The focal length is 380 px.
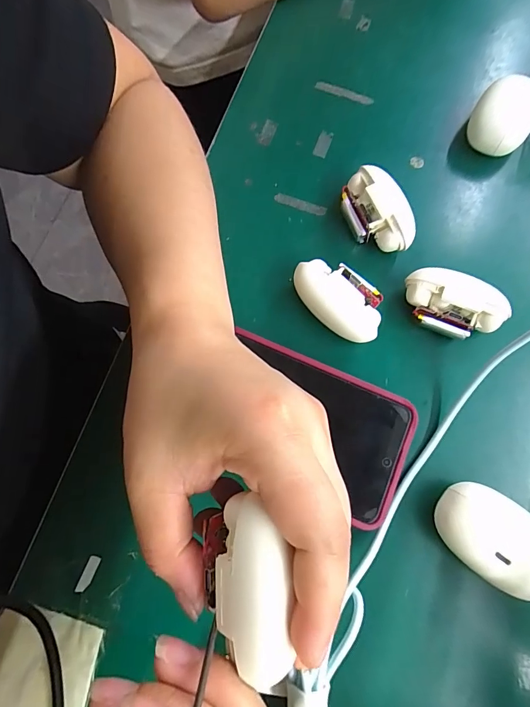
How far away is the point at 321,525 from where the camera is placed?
113 mm

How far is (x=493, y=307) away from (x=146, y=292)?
207mm

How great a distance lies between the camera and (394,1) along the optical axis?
339 millimetres

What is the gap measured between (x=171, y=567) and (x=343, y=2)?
441 mm

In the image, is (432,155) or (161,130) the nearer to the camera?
(161,130)

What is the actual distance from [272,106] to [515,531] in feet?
1.088

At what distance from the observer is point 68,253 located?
117.5 centimetres

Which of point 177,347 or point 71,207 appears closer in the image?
point 177,347

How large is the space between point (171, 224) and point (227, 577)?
0.160 m

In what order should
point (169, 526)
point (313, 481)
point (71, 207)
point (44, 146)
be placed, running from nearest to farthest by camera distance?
point (313, 481) < point (169, 526) < point (44, 146) < point (71, 207)

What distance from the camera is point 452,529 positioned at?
0.213m

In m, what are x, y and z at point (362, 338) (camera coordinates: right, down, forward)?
(0.063, -0.010, 0.247)

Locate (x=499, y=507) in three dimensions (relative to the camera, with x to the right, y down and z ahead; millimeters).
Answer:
(129, 85, 212)

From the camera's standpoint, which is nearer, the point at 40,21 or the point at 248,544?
the point at 248,544

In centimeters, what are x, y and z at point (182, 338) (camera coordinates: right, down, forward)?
(-3.4, -0.6, 16.1)

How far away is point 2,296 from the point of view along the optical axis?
18.7 cm

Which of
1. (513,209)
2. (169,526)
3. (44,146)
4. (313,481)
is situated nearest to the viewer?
(313,481)

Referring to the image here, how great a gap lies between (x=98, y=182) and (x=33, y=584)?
232mm

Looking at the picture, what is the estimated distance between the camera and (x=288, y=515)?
0.377 feet

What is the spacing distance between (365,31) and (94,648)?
1.598ft

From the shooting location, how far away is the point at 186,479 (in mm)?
139

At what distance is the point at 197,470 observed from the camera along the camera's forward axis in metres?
0.137

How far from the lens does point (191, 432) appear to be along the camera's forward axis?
0.132m
